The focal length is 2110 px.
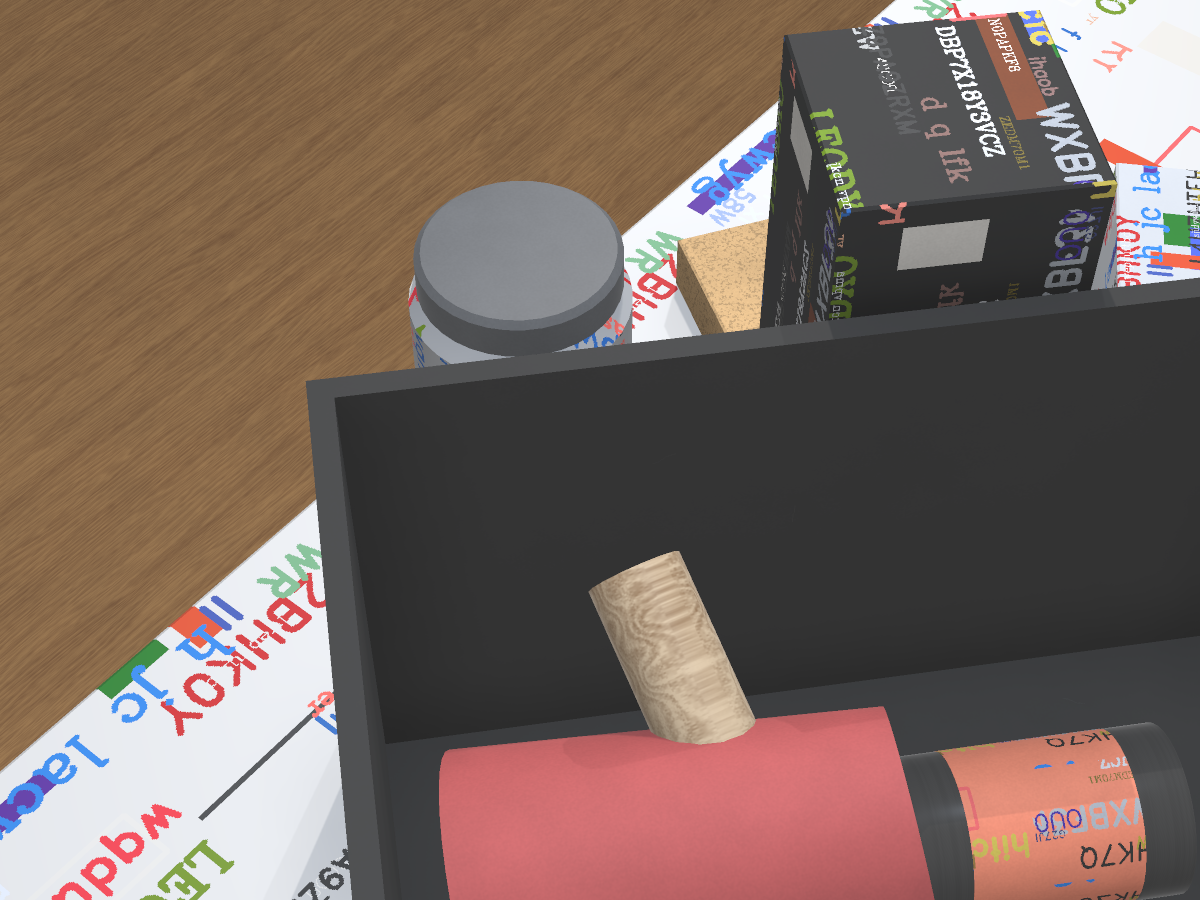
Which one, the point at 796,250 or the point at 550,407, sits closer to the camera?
the point at 550,407

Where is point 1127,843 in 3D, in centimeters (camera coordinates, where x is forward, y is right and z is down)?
(60.0, 15.0, 11.2)

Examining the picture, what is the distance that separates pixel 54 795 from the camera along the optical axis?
66.4 cm

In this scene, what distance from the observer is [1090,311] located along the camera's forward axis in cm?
56.3

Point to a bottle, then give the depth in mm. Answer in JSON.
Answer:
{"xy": [1056, 817], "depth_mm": 598}

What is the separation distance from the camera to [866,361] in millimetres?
565

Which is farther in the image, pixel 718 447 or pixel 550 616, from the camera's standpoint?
pixel 550 616

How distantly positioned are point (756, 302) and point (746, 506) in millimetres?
177

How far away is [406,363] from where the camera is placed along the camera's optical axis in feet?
6.571

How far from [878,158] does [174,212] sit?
1667 mm

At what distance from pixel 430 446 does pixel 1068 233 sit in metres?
0.179

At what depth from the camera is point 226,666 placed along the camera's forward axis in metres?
0.695

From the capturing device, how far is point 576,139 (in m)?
2.205

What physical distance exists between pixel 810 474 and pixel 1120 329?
0.094 metres

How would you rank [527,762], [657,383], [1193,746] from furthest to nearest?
[1193,746]
[657,383]
[527,762]

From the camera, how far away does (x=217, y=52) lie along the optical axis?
229.5 cm

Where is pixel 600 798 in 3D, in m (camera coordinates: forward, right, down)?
(0.499, 0.000, 0.082)

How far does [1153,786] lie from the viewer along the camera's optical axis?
60.3cm
